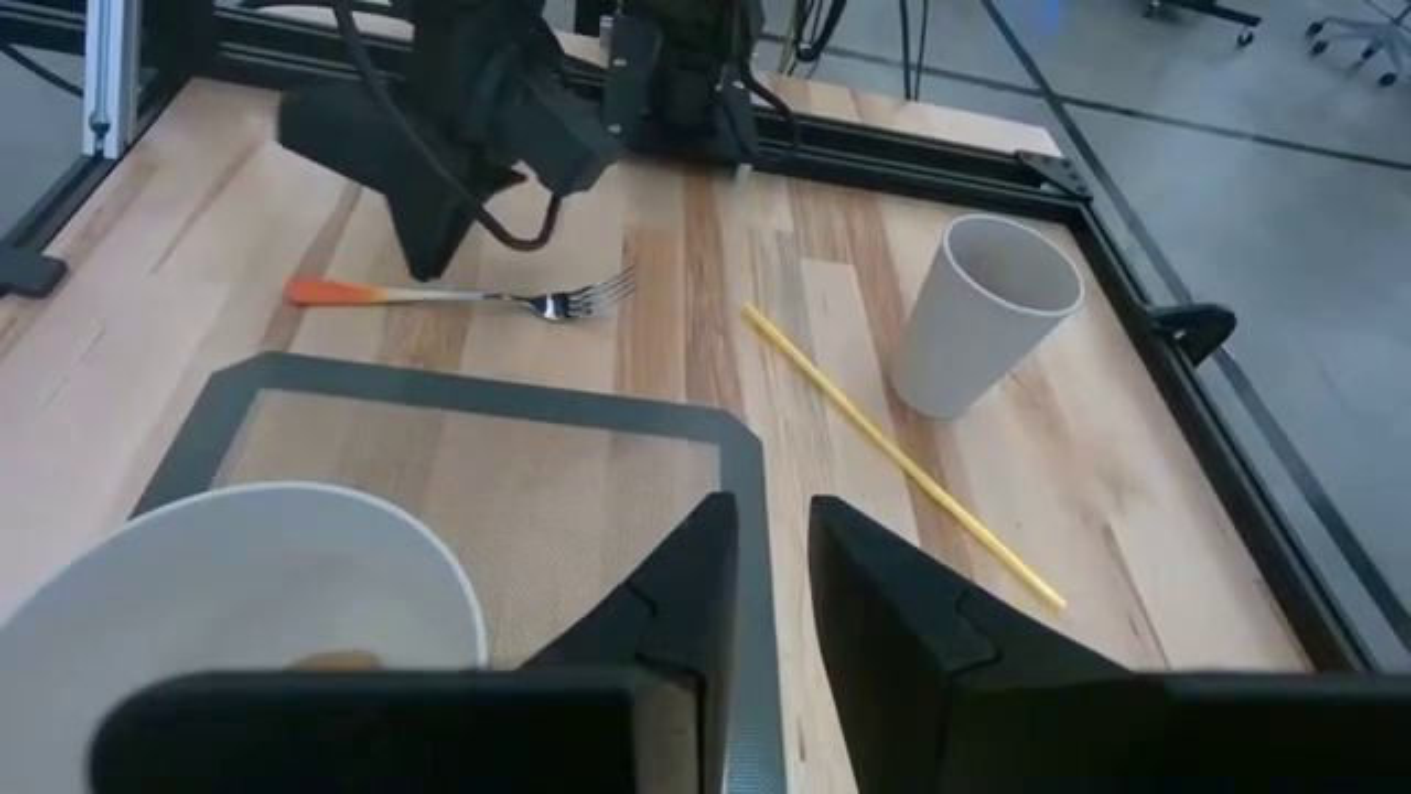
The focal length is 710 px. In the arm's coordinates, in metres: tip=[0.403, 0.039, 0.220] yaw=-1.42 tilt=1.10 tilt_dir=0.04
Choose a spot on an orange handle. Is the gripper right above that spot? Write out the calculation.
Orange handle: at (466, 294)
Spot straight below the gripper: below the image
Error right in the image ≈ -0.116 m
Error up in the image ≈ 0.287 m
Image right, in the arm's axes = (cos(yaw), sin(yaw)) = (cos(-1.42), sin(-1.42)) = (0.150, -0.989)
Image up, in the arm's axes = (-sin(yaw), cos(yaw)) = (0.989, 0.150)
Move = error right × image right + error up × image up = -0.116 × (0.150, -0.989) + 0.287 × (0.989, 0.150) = (0.266, 0.158) m
New position = tip + move = (0.403, 0.039) + (0.266, 0.158) = (0.669, 0.197) m
Distance to move = √(0.266² + 0.158²) = 0.309 m
Lined up (within 0.02 m)? 0.309 ≥ 0.02, so no
